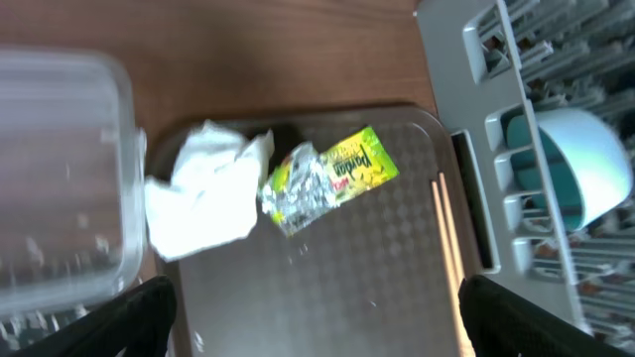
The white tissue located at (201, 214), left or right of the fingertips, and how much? left 9.4 centimeters
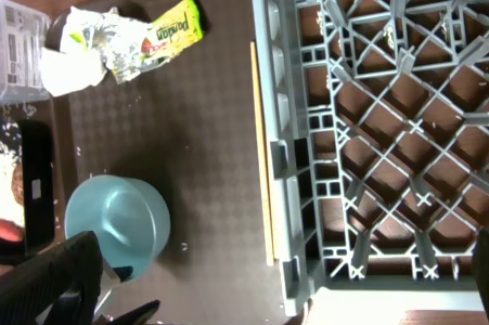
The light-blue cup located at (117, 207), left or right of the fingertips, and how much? left 21.1 centimeters
